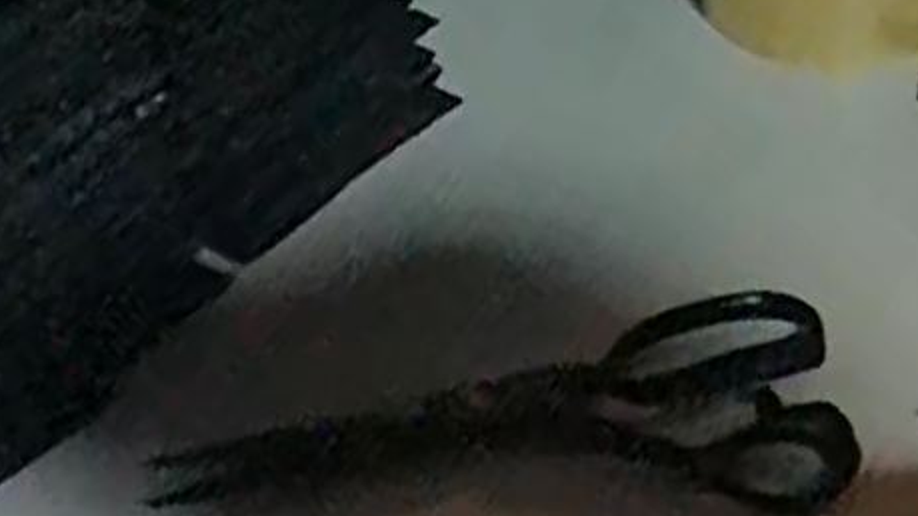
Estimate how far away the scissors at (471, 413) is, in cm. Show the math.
Edge pixels: (154, 458), (861, 467)
True size across the line of sight ≈ 24.4 cm
Apparent size = √((861 - 154)² + (467 - 458)²) = 707 px
Focal length ≈ 1440 px
Distance = focal length · true size / apparent size = 1440 · 24.4 / 707 = 49.7 cm
